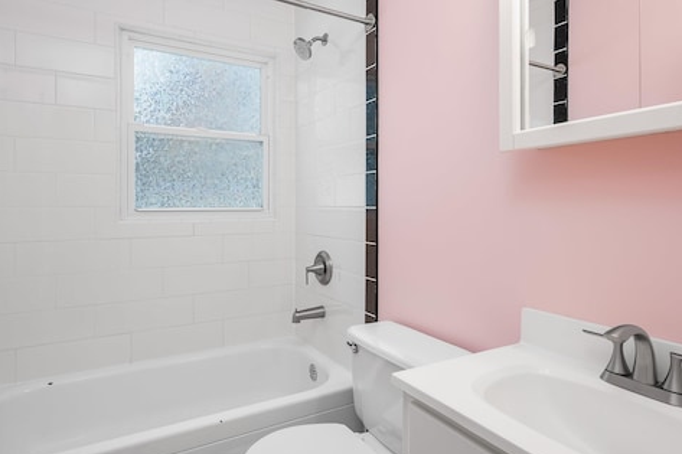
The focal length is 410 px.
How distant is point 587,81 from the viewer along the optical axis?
1.03 metres

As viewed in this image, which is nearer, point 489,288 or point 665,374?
point 665,374

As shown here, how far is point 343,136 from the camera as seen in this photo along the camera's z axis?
2.05 metres

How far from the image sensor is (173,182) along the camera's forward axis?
7.27ft

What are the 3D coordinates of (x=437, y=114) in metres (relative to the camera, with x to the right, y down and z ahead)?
(0.34, -0.41, 1.51)

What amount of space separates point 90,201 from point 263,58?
1.25 metres

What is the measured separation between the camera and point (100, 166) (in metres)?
1.97

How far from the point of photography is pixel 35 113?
1813 millimetres

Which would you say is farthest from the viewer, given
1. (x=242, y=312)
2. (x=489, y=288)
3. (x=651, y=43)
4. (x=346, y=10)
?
(x=242, y=312)

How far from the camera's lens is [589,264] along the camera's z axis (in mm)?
1081

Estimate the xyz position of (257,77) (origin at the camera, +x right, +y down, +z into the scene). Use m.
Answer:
(-0.51, -0.91, 2.46)

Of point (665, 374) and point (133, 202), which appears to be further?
point (133, 202)

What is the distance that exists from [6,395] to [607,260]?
2.30 meters

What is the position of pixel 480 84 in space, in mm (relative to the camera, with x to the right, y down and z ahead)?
(441, -457, 1334)

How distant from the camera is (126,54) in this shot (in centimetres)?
204

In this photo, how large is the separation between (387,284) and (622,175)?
0.99m

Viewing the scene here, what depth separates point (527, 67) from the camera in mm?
1136

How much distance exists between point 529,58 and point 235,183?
1.70 m

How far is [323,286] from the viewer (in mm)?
2237

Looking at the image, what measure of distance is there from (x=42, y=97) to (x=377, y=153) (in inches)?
61.5

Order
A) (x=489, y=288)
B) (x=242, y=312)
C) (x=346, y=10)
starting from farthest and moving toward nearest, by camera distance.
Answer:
(x=242, y=312), (x=346, y=10), (x=489, y=288)

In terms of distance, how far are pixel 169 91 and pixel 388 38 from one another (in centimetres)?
123

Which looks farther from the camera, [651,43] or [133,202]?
[133,202]
